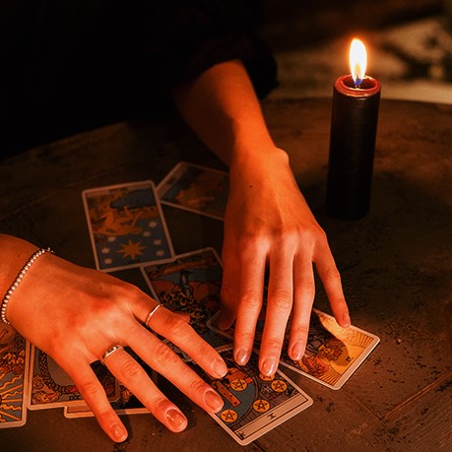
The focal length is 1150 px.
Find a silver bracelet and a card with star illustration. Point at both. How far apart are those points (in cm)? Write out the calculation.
Silver bracelet: at (19, 281), depth ≈ 94.2 cm
Card with star illustration: at (254, 399), depth ≈ 90.4 cm
Difference across the image ≈ 21.5 cm
Depth difference = 94.2 − 90.4 = 3.8 cm
Total distance = √(difference across the image² + depth difference²) = √(21.5² + 3.8²) = 21.8 cm
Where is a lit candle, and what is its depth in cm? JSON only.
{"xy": [352, 139], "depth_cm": 101.2}
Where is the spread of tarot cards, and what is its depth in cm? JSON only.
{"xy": [178, 287], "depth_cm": 100.2}
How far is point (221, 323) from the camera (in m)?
0.966
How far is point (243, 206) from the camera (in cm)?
101.2
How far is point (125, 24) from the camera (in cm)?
125.0
